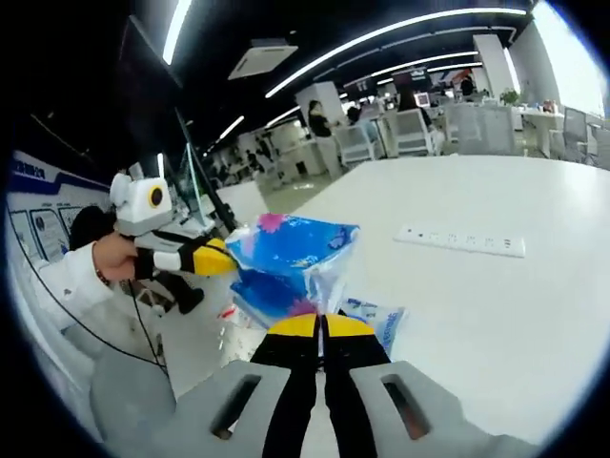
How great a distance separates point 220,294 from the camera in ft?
1.574

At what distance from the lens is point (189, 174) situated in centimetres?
51.1

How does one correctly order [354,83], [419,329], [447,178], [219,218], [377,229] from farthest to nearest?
[354,83] → [219,218] → [447,178] → [377,229] → [419,329]

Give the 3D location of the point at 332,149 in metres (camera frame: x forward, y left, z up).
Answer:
(3.368, -0.300, 1.307)

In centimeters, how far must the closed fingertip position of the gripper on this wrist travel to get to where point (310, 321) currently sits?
3.5

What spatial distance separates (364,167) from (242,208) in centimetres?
139.9

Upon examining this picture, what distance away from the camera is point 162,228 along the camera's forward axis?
210 millimetres

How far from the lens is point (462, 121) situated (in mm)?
1000

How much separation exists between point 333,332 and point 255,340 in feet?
0.765

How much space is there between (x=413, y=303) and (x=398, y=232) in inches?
7.98

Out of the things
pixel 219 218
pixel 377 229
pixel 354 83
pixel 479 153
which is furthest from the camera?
pixel 354 83

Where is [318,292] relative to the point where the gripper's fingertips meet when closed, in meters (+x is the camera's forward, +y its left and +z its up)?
(0.000, 0.009, 0.010)

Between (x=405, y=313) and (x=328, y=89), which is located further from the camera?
(x=328, y=89)

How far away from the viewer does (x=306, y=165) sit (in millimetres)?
4469

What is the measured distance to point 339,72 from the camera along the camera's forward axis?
4.229 metres

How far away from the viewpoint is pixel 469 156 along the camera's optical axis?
0.637m

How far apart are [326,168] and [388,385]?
4.268 metres

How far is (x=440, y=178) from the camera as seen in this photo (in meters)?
0.578

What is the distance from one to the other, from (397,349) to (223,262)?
0.243m

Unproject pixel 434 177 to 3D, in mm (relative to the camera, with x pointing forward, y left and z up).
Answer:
(602, -414, 159)

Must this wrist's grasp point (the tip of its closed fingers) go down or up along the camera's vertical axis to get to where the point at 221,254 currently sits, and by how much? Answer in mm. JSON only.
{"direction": "up", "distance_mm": 23}

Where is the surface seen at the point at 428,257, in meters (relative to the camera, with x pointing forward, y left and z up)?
(0.334, -0.213, -0.063)

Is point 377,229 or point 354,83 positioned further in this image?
point 354,83

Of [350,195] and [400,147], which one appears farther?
[400,147]

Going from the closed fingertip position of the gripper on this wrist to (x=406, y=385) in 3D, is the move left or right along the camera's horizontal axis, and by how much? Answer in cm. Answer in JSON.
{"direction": "right", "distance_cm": 1.8}

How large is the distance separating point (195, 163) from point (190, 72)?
9.999ft

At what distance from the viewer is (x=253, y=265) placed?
0.559 ft
